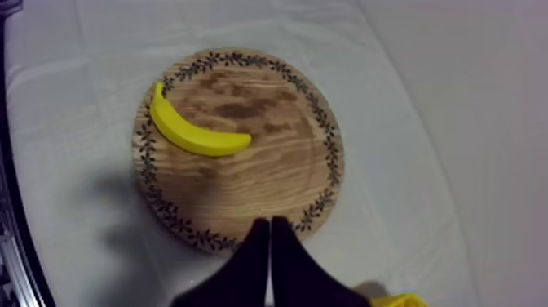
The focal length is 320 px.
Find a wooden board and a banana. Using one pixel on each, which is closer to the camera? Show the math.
Wooden board: pixel (236, 91), depth ≈ 44.5 cm
Banana: pixel (201, 140), depth ≈ 37.3 cm
Depths: 37.3 < 44.5
Closer: banana
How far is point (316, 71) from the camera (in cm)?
51.2
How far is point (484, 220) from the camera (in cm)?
51.8
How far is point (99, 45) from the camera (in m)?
0.382
